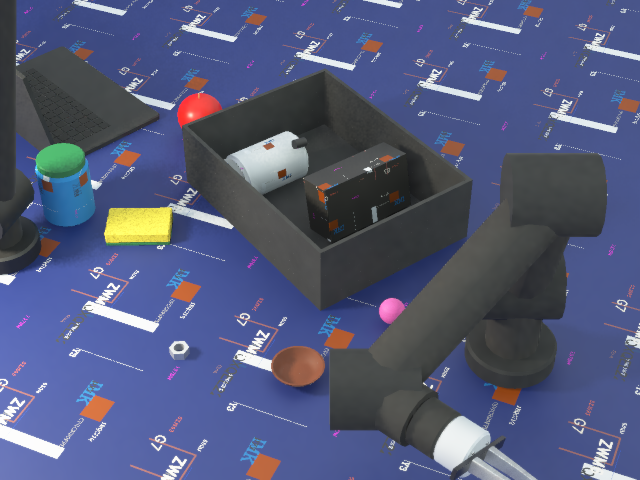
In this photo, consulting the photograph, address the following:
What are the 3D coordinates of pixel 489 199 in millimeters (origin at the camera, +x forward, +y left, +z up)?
(2041, -292, 70)

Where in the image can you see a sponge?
(139, 226)

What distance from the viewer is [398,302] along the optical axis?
1796mm

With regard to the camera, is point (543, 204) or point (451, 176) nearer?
point (543, 204)

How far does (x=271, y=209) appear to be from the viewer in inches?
72.34

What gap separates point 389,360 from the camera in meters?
1.42

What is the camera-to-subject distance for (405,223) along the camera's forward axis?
1.84 m

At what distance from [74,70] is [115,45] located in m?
0.13

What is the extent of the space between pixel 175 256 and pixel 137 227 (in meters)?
0.08

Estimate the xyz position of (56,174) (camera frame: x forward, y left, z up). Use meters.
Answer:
(1.912, 0.425, 0.106)

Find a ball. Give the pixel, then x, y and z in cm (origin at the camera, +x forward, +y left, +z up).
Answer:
[391, 310], at (178.7, -10.8, -10.6)

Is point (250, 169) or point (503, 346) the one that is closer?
point (503, 346)

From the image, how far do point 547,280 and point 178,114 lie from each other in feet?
2.78

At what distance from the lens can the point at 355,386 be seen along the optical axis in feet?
4.64

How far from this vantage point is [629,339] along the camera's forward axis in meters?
1.79

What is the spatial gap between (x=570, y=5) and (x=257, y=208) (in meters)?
1.02

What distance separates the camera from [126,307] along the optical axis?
72.55 inches

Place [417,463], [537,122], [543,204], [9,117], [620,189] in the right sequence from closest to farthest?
[543,204], [417,463], [9,117], [620,189], [537,122]

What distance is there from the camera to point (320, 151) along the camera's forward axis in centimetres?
214.0
